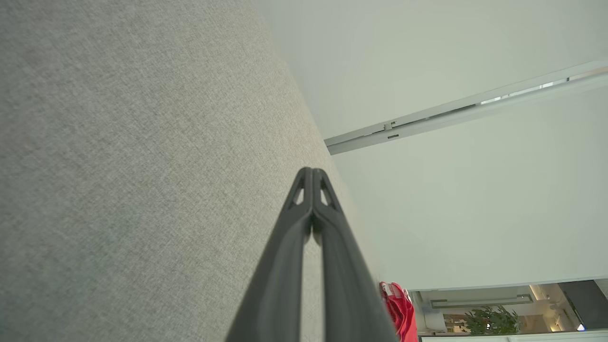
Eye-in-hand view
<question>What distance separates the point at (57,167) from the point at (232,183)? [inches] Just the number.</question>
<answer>4.2</answer>
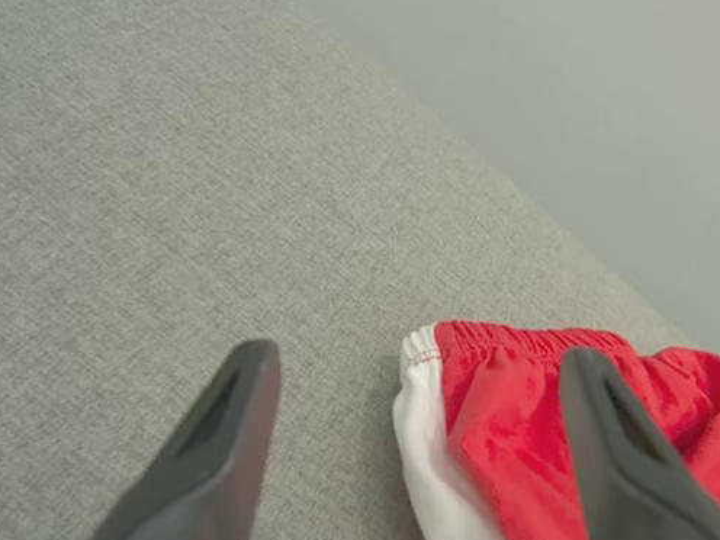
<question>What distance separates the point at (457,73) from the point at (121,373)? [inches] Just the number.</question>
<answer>21.0</answer>
